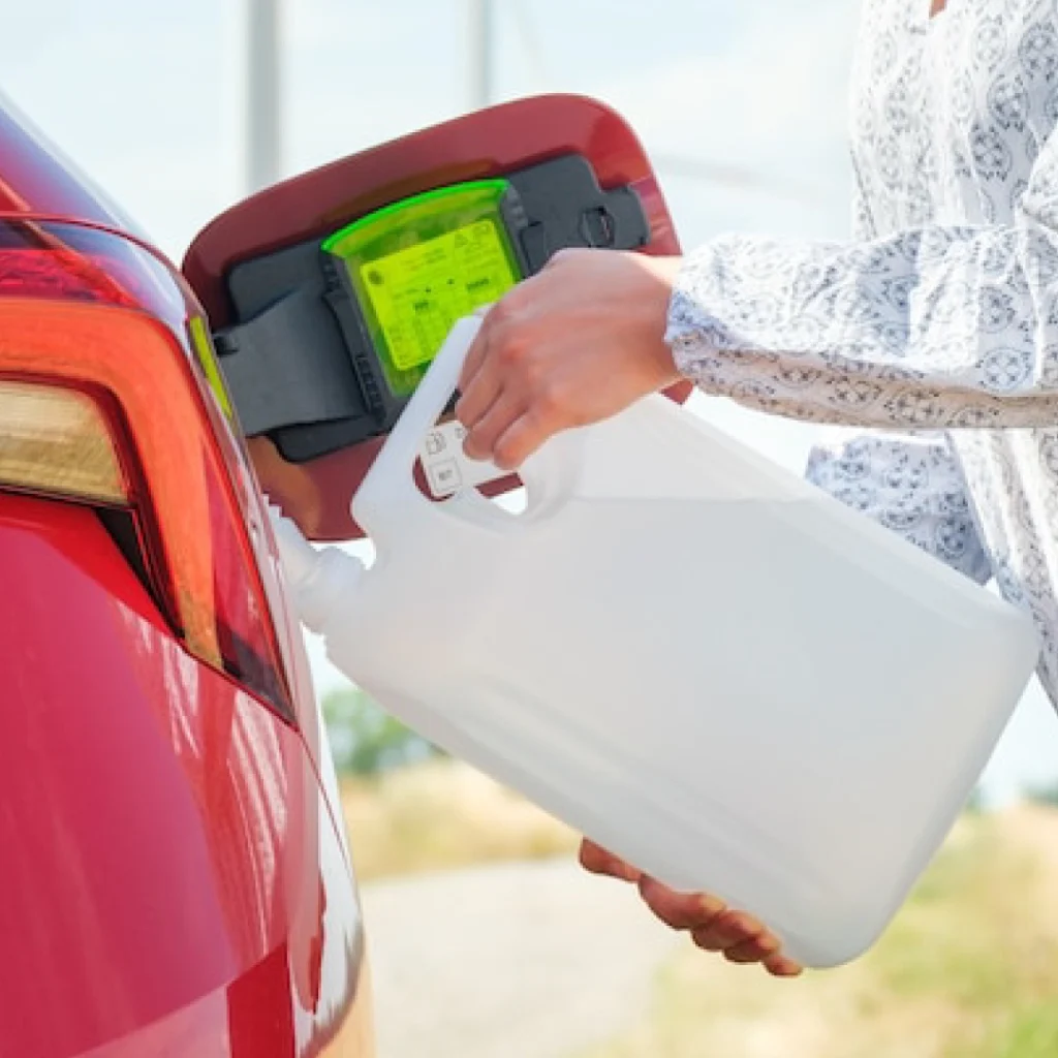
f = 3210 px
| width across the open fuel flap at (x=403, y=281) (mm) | 229 |
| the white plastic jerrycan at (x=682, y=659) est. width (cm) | 20.4 |
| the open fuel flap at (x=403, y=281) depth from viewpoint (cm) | 153.3 |
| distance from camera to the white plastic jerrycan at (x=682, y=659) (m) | 1.566 |
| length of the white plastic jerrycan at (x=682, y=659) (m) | 0.363 |
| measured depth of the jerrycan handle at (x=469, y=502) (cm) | 155.7 |
